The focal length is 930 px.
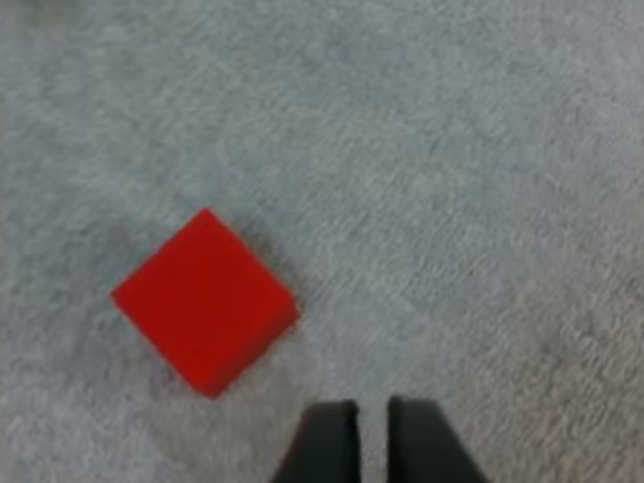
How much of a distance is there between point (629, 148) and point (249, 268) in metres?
0.138

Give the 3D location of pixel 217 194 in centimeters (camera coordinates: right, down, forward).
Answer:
(-3.5, -1.6, 31.4)

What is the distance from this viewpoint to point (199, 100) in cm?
32.2

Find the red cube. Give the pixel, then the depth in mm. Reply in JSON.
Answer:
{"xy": [205, 300], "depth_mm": 268}

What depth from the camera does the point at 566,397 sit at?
0.974ft

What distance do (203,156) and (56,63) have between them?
0.062m

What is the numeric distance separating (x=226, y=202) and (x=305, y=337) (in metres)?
0.053

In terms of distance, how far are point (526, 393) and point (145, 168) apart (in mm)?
146

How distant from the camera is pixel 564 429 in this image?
0.295m

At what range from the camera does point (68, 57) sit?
32.7 cm

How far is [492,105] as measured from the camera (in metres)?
0.320

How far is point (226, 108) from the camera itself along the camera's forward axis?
32.1 centimetres

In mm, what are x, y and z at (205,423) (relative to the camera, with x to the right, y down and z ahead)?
(-37, 58, 297)

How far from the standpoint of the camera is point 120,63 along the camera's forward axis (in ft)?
1.069

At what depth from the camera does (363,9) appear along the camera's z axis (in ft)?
1.080
